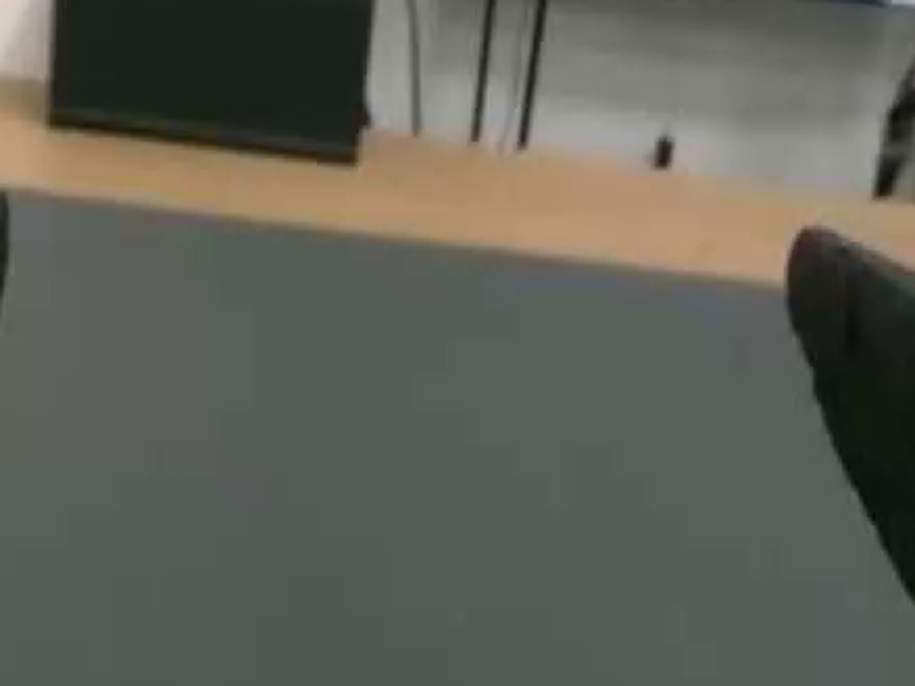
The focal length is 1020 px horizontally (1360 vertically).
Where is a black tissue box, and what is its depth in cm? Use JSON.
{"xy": [194, 42], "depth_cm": 64.7}
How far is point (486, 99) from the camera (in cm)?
315.7
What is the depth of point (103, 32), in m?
0.638
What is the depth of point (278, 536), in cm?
30.5
